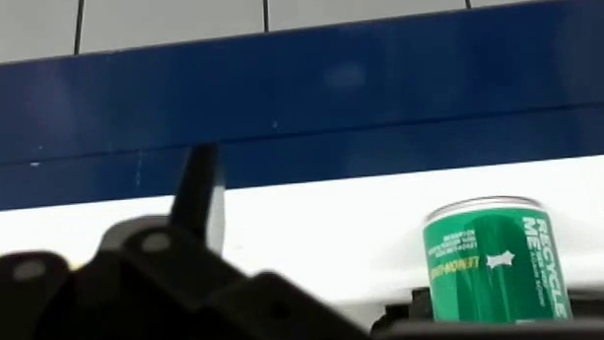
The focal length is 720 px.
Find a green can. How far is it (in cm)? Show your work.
Location: (496, 277)
Edges: (429, 269), (556, 254)
Size in pixels = sqrt((556 - 429)**2 + (269 - 254)**2) = 128 px
Actual size ~ 5.4 cm
Depth = focal length * actual size / size in pixels = 720 * 5.4 / 128 = 30.4 cm
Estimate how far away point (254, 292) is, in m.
0.094
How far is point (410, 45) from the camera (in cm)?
31.2
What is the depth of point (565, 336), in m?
0.093
